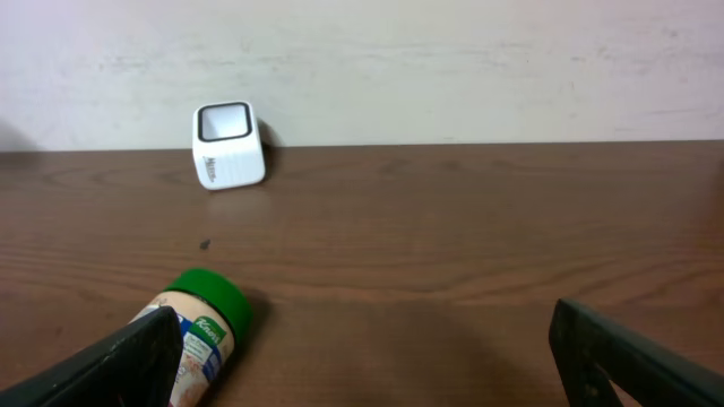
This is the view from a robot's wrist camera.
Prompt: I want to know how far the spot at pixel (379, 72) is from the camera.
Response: The camera is 54.3 cm from the spot at pixel (379, 72).

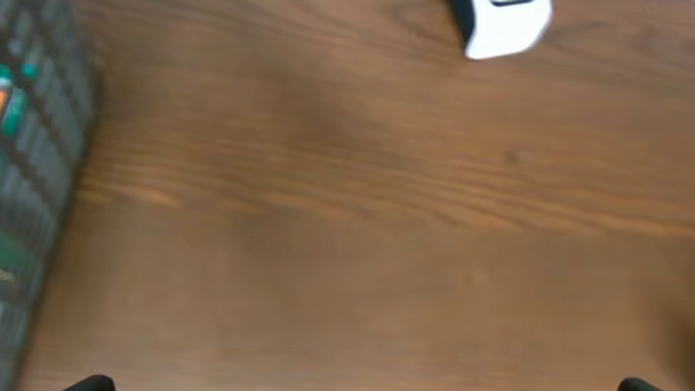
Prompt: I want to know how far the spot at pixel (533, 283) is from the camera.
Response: The camera is 52.2 cm from the spot at pixel (533, 283).

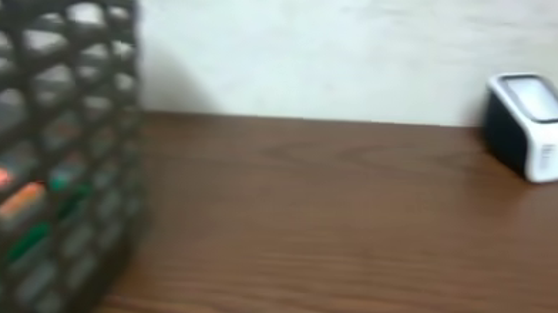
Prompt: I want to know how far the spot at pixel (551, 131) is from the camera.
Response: The camera is 45.2 cm from the spot at pixel (551, 131).

